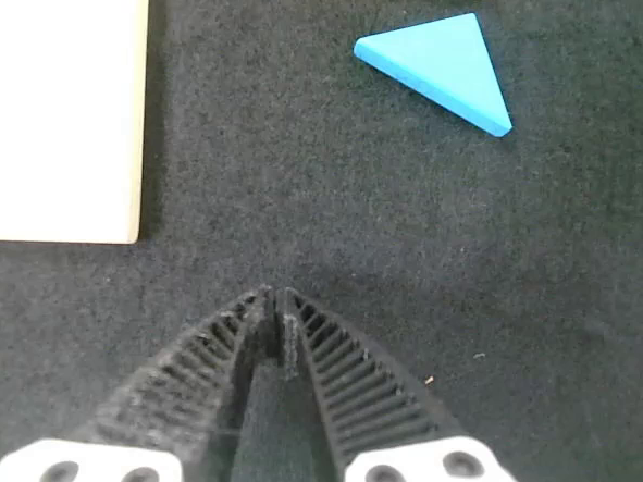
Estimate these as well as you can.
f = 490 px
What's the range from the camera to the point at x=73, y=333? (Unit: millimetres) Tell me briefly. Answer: The z-distance from the camera to the point at x=73, y=333 is 135 millimetres.
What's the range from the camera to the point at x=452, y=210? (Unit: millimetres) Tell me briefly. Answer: The z-distance from the camera to the point at x=452, y=210 is 141 millimetres.
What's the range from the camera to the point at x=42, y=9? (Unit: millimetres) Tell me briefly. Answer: The z-distance from the camera to the point at x=42, y=9 is 133 millimetres.
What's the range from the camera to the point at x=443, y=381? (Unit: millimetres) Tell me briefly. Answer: The z-distance from the camera to the point at x=443, y=381 is 139 millimetres.
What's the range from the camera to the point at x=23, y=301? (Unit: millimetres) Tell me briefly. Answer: The z-distance from the camera to the point at x=23, y=301 is 134 millimetres.
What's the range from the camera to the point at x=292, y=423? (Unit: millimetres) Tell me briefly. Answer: The z-distance from the camera to the point at x=292, y=423 is 137 millimetres.
